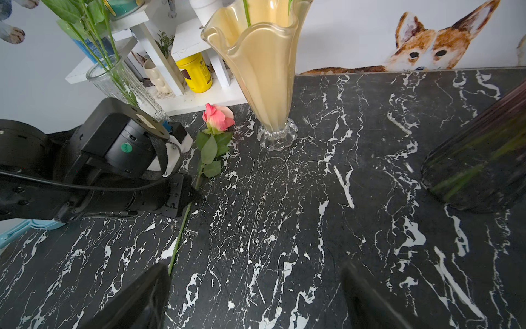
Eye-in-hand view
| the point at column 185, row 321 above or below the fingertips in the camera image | below |
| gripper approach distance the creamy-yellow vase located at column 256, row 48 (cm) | 20.0 |
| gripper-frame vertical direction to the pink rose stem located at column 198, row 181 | down |
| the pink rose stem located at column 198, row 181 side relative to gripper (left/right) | left |
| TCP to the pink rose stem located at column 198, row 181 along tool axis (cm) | 29.3 |
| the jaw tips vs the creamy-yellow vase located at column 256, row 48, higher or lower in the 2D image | lower |
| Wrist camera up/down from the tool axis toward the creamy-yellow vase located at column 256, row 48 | up |
